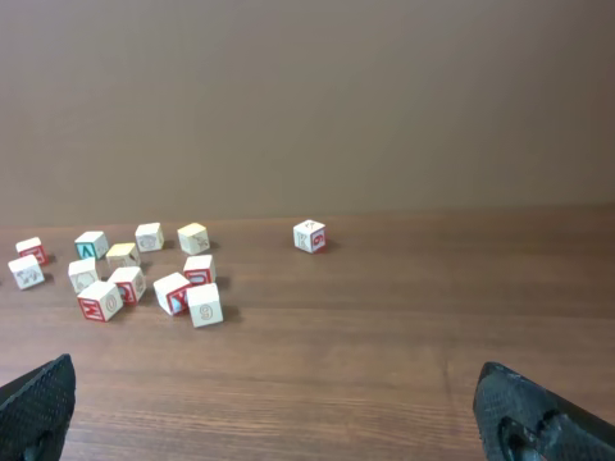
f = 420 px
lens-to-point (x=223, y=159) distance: 61 centimeters.
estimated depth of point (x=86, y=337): 41 centimeters.
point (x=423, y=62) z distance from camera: 54 centimeters.
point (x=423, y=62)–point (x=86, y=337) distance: 51 centimeters.
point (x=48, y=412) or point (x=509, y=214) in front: Point (x=48, y=412).
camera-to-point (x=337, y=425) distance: 30 centimeters.
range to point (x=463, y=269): 48 centimeters.
